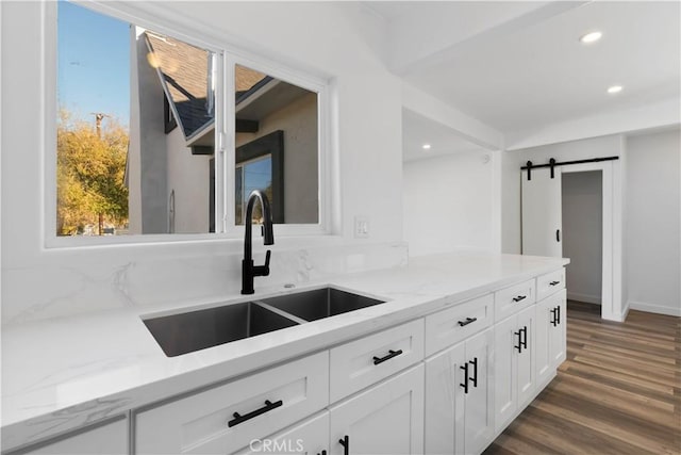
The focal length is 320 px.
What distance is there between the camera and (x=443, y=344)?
4.19ft

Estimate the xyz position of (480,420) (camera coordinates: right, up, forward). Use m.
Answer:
(0.65, -0.90, 1.50)

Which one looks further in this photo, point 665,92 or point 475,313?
point 665,92

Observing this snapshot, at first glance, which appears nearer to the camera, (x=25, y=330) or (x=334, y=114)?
(x=25, y=330)

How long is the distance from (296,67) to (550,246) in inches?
167

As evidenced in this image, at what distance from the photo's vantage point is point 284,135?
1.81 meters

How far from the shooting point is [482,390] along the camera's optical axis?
4.96ft

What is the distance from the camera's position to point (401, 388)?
1089 mm

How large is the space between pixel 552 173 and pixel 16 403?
206 inches

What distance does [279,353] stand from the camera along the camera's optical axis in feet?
2.52

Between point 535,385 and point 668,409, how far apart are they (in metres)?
0.86

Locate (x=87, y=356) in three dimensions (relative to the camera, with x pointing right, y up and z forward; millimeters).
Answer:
(-563, -287, 720)

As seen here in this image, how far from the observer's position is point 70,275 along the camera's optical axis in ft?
3.35

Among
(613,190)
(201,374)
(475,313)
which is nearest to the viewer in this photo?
(201,374)

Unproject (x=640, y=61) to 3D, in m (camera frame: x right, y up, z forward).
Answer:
(2.24, 1.24, 2.42)

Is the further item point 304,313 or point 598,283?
point 598,283

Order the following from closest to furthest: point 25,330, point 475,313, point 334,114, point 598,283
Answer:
point 25,330 → point 475,313 → point 334,114 → point 598,283

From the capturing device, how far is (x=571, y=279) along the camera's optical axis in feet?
16.2

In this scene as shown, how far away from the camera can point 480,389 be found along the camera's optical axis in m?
1.50

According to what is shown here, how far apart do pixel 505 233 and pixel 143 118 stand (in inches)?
170

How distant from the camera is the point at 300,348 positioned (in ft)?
2.65

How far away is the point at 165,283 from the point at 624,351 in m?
3.80

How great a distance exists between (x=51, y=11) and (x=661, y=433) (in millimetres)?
3422
